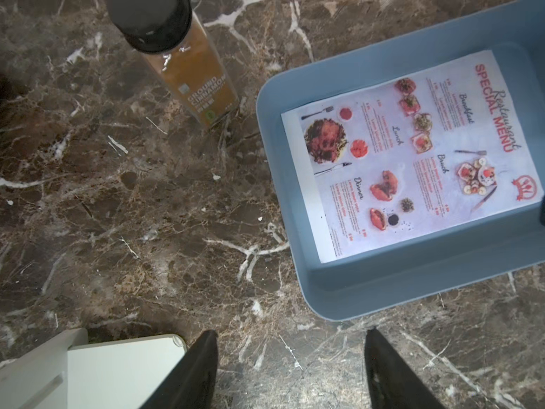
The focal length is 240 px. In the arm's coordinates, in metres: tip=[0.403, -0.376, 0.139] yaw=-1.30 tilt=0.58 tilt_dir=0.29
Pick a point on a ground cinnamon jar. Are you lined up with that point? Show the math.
Ground cinnamon jar: at (188, 70)
Going straight down, the gripper lands at: (290, 284)
Offset right in the picture ≈ -0.067 m
Offset up in the picture ≈ 0.143 m
Picture right, in the arm's axes = (cos(yaw), sin(yaw)) = (cos(-1.30), sin(-1.30)) = (0.267, -0.964)
Picture up, in the arm's axes = (-sin(yaw), cos(yaw)) = (0.964, 0.267)
Move = offset right × picture right + offset up × picture up = -0.067 × (0.267, -0.964) + 0.143 × (0.964, 0.267) = (0.120, 0.103) m
Goal = tip + move = (0.403, -0.376) + (0.120, 0.103) = (0.523, -0.273) m
Length of the move = √(0.120² + 0.103²) = 0.158 m
Lined up (within 0.02 m)? 0.158 ≥ 0.02, so no
